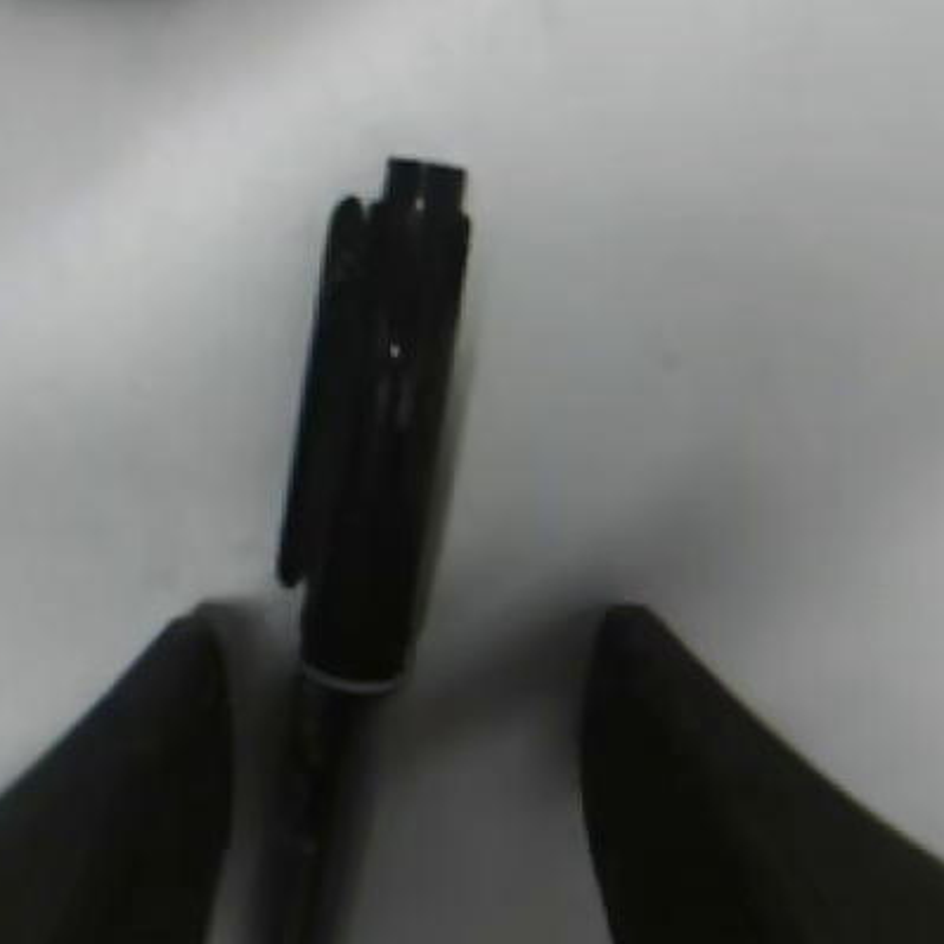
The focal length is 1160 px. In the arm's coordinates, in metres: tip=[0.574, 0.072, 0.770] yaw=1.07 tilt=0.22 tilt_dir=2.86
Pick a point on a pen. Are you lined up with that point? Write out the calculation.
Pen: at (382, 412)
Going straight down, the gripper lands at: (410, 709)
Offset right in the image ≈ -0.002 m
Offset up in the image ≈ 0.033 m
Image right, in the arm's axes = (cos(yaw), sin(yaw)) = (cos(1.07), sin(1.07)) = (0.480, 0.877)
Image up, in the arm's axes = (-sin(yaw), cos(yaw)) = (-0.877, 0.480)
Move = offset right × image right + offset up × image up = -0.002 × (0.480, 0.877) + 0.033 × (-0.877, 0.480) = (-0.030, 0.014) m
New position = tip + move = (0.574, 0.072) + (-0.030, 0.014) = (0.544, 0.086) m
Distance to move = √((-0.030)² + 0.014²) = 0.033 m
Lined up (within 0.02 m)? 0.033 ≥ 0.02, so no
